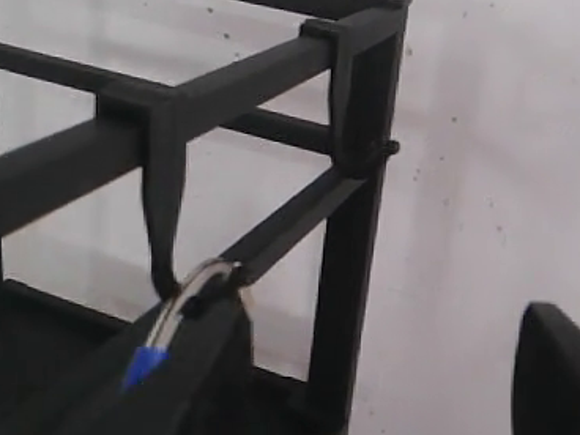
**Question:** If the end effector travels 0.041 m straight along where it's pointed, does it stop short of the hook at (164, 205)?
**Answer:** yes

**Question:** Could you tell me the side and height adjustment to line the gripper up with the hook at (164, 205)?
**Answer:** 0.049 m left, 0.001 m up

